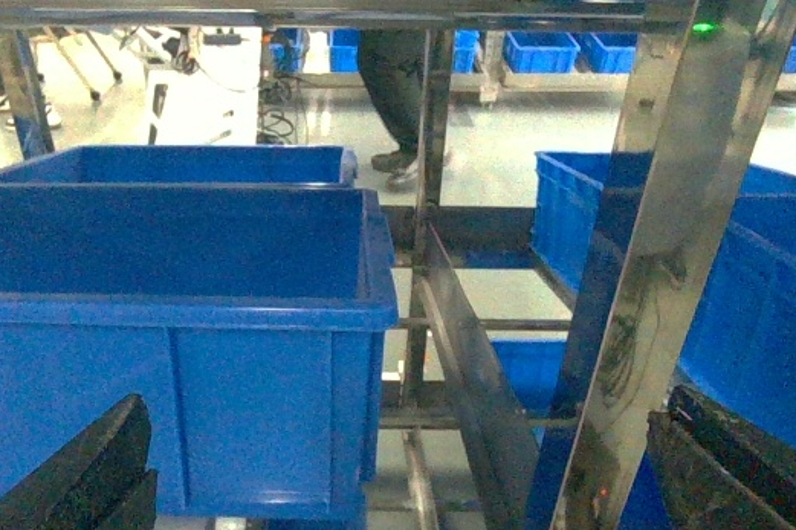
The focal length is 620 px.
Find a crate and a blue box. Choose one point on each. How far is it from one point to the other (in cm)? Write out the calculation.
Crate: at (280, 332), depth ≈ 37.9 cm
Blue box: at (89, 164), depth ≈ 102.0 cm
Offset across the image ≈ 44.4 cm
Depth offset = 102.0 - 37.9 = 64.1 cm
Distance = sqrt(offset across the image^2 + depth offset^2) = sqrt(44.4^2 + 64.1^2) = 78.0 cm
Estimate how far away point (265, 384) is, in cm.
39.5
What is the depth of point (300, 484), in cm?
42.5
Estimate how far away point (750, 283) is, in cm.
50.5
